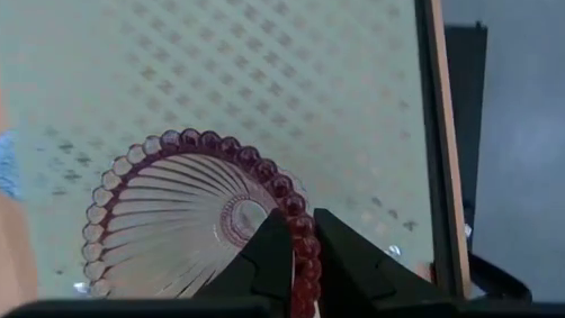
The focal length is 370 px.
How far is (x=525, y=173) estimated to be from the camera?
1.192 meters

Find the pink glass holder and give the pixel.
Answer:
[197, 227]

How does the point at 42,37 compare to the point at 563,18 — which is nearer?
the point at 42,37

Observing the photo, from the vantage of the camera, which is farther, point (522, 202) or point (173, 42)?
point (522, 202)

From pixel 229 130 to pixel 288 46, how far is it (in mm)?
55

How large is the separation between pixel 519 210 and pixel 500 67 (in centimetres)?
46.5

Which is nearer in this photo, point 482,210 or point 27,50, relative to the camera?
point 27,50

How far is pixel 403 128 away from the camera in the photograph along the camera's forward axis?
0.659 ft

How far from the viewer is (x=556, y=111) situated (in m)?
1.177

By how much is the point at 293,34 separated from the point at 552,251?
1413 millimetres

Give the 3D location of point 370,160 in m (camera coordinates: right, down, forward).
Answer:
(0.048, 0.001, 0.201)

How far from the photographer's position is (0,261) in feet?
1.049

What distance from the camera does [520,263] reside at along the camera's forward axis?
48.19 inches

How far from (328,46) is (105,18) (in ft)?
0.384

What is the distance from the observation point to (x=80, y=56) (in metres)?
0.185

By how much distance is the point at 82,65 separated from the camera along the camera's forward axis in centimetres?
18.6

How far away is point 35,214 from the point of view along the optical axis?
7.44 inches

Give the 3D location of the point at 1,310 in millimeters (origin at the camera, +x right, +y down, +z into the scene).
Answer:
(-260, 141, 324)
